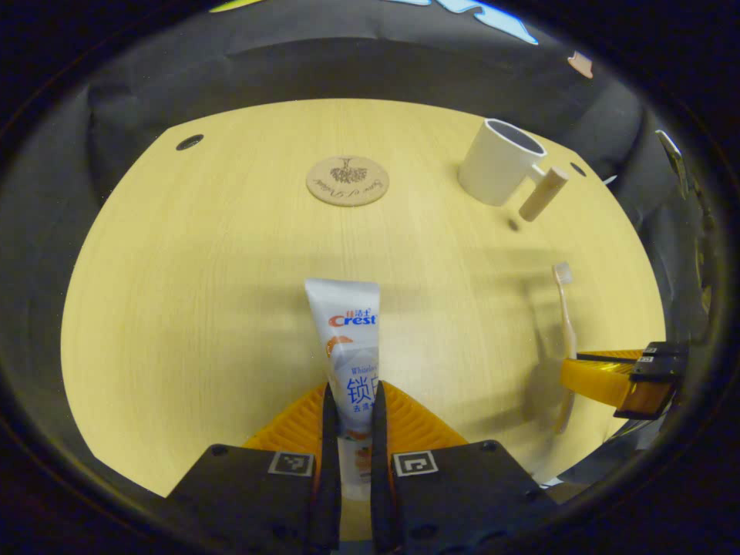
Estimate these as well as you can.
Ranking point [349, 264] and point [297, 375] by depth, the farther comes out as point [349, 264].
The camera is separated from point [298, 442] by 7.5 cm.
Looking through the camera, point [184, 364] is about 15.8 cm away.
